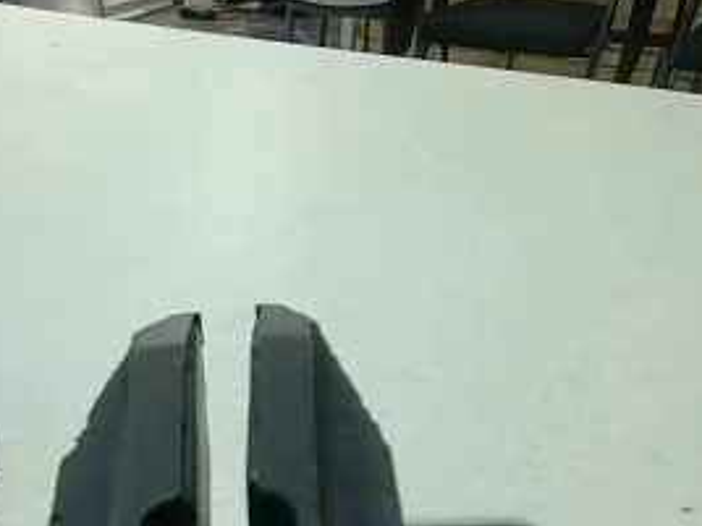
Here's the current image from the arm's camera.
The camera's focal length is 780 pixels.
<question>Tell me the distance from the viewpoint to the surface at (x=391, y=24).</question>
<answer>2642 millimetres</answer>
<question>what depth is the surface at (x=580, y=189) at</question>
<answer>424 millimetres</answer>
<question>Work out how far the surface at (x=436, y=192) is from the camera's viewpoint.</question>
<answer>419 millimetres</answer>
<question>please estimate depth for the surface at (x=286, y=228)</question>
<answer>372 millimetres</answer>
<question>Find the depth of the surface at (x=35, y=158).</question>
<answer>444 millimetres</answer>
<question>how far away is the surface at (x=286, y=228) from the surface at (x=580, y=344)</question>
<answer>142 millimetres</answer>
<question>What's the depth of the surface at (x=92, y=252) in this frame?</question>
<answer>344 millimetres</answer>
